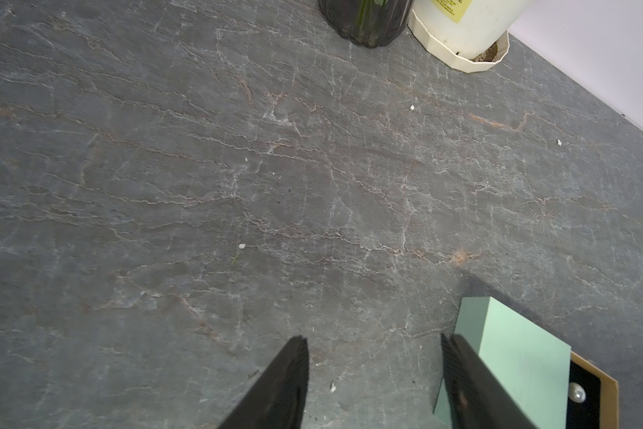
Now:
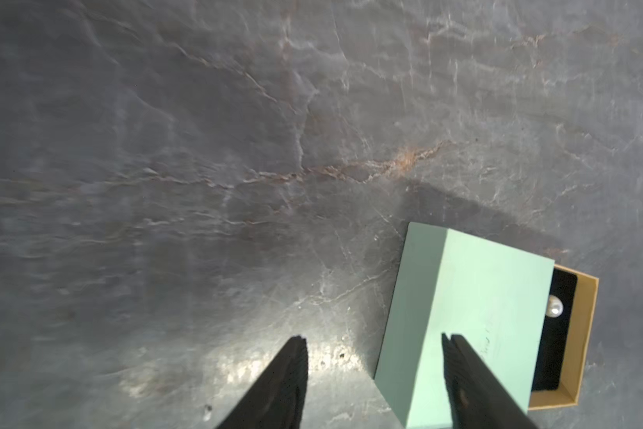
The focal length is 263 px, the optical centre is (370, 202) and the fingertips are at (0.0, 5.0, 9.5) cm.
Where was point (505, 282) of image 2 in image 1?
[531, 348]
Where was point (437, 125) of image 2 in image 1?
[480, 240]
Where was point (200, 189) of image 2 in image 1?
[356, 248]
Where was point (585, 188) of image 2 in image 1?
[599, 310]
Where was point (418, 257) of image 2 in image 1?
[469, 317]
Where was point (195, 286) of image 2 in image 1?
[343, 300]
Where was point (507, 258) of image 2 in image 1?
[531, 330]
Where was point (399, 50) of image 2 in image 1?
[459, 196]
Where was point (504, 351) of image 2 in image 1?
[534, 406]
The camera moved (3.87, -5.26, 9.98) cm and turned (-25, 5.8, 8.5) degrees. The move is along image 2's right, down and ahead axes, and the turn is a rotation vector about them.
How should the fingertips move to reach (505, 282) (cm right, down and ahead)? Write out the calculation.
Same point in image 1: (531, 348)
Lens distortion: small, but non-square pixels can throw off triangulation
Estimated depth ≈ 14.8 cm
Right of the camera ≈ 7.6 cm
Down from the camera ≈ 4.2 cm
Offset = (right, down, depth) − fingertips = (7.6, 4.2, 14.8) − (0.0, 5.0, 9.5) = (7.6, -0.8, 5.3) cm
Is that point where the fingertips would close? no
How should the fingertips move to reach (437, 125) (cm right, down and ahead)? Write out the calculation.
Same point in image 1: (480, 240)
Lens distortion: small, but non-square pixels can throw off triangulation
Estimated depth ≈ 16.9 cm
Right of the camera ≈ 4.3 cm
Down from the camera ≈ -4.6 cm
Offset = (right, down, depth) − fingertips = (4.3, -4.6, 16.9) − (0.0, 5.0, 9.5) = (4.3, -9.6, 7.4) cm
Is that point where the fingertips would close? no
